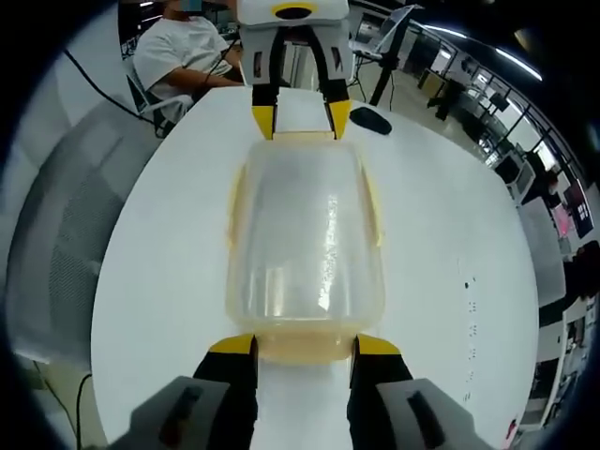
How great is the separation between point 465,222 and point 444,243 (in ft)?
0.372

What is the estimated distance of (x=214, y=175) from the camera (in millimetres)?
266

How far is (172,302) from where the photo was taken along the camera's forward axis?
18.5cm

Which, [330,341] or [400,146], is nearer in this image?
[330,341]

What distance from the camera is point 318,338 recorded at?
112mm

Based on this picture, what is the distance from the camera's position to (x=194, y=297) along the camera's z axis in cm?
19.3

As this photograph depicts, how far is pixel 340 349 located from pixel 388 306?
0.459ft

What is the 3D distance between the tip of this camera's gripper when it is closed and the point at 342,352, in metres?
0.029

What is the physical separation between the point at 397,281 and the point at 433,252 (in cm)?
9.4

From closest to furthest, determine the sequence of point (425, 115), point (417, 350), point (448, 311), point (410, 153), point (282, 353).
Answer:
point (282, 353), point (417, 350), point (448, 311), point (410, 153), point (425, 115)

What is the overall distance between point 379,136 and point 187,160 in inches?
15.41

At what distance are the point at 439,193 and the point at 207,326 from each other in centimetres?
45.6

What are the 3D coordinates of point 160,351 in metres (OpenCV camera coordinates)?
(-0.163, 0.131, 0.157)

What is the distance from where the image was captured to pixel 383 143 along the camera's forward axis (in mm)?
364

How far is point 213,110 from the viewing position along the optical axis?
348 mm

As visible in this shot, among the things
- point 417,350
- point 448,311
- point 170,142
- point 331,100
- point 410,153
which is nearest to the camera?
point 331,100

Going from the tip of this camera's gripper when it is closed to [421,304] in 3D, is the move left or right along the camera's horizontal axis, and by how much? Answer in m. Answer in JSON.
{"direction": "right", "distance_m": 0.154}

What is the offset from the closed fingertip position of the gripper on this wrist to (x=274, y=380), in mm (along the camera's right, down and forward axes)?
(-40, 95, 41)

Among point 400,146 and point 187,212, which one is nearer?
point 187,212

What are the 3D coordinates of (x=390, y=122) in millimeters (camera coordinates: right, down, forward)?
(238, -312, 423)

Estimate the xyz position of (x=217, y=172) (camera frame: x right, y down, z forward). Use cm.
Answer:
(-12.9, -10.0, 27.0)

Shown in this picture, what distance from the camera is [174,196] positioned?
243 mm

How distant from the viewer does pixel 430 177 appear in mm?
346

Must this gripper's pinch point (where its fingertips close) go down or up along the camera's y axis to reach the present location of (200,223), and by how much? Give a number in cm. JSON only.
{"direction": "up", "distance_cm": 7.5}

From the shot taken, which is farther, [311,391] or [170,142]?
[170,142]

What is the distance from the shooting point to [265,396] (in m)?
0.159

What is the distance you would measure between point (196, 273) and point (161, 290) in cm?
5.3
